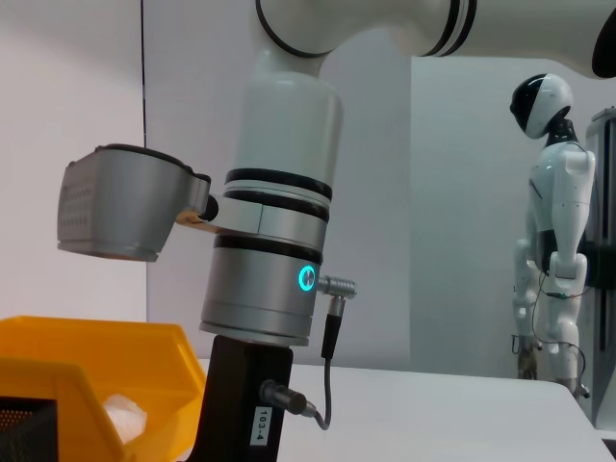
What's the spatial distance between the spot at pixel 436,276 and the spot at pixel 565,216? (in millimetres) Reply in plain English.
=> Best guess: 1011 mm.
When you look at this picture and think about how far things are from the camera, which would you say is nearer, the spot at pixel 565,216 or the spot at pixel 75,307? Reply in plain English.
=> Going with the spot at pixel 75,307.
What depth would a depth sensor at the camera report for the spot at pixel 520,250? (in millimetres) Reply in plain English.
=> It's about 2240 mm away.
what is distance between the spot at pixel 118,307 and the spot at pixel 491,442
(in millimetres) Reply in plain English.
=> About 518 mm, straight-line.
If I'm looking through this camera, how far away is the spot at pixel 436,276? (in millimetres) Reply in plain English.
=> Roughly 2717 mm.
Of the spot at pixel 105,116 and the spot at pixel 491,442, which sits deeper in the scene? Reply in plain English.
=> The spot at pixel 105,116 sits farther back.
